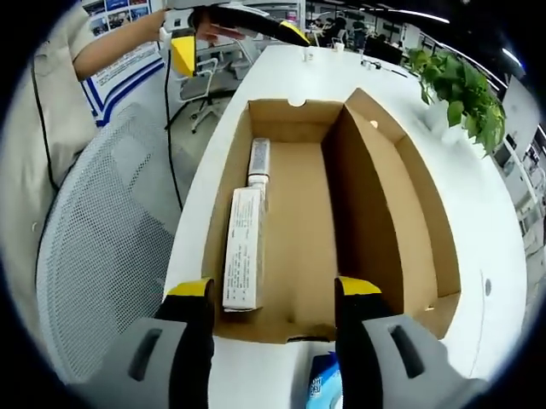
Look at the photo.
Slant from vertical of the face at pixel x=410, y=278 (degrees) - 59°
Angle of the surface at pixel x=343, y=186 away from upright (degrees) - 13°
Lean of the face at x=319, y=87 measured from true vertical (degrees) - 90°
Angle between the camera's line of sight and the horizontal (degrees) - 59°
